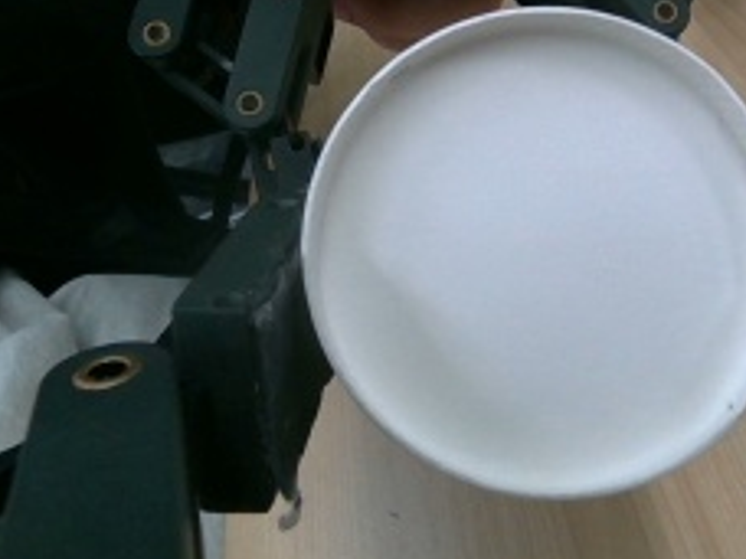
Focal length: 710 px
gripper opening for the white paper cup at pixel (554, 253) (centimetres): 5
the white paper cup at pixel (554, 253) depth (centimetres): 7
